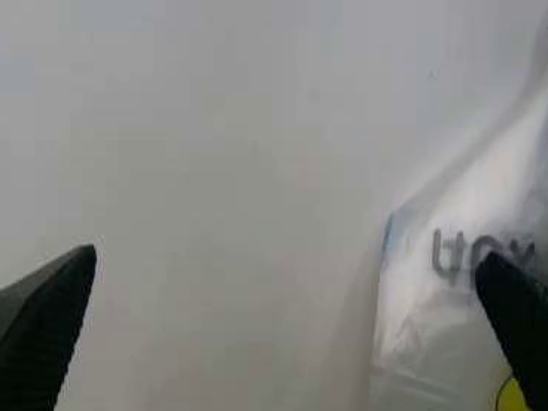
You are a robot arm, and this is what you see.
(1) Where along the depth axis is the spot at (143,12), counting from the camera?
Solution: 38.7 centimetres
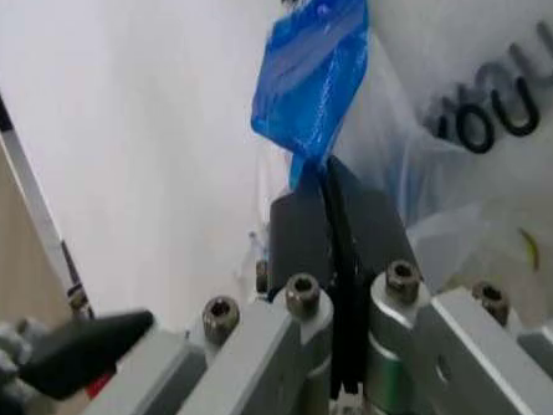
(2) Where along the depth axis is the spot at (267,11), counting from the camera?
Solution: 38.4 centimetres
